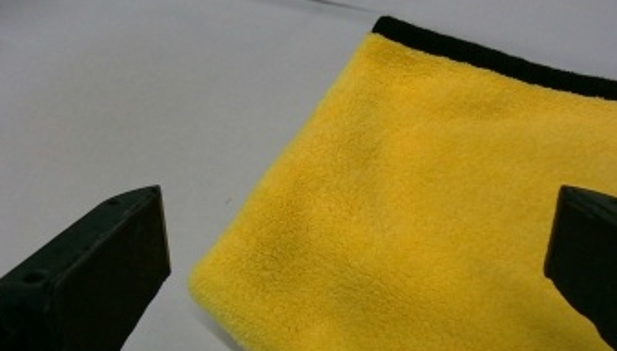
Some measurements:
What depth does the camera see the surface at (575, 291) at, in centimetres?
7.9
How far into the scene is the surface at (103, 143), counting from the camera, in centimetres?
23.3
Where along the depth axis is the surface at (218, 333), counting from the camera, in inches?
5.8
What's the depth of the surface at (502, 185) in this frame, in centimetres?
15.4
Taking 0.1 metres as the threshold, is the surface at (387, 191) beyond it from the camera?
Yes
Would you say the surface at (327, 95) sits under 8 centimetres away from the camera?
No
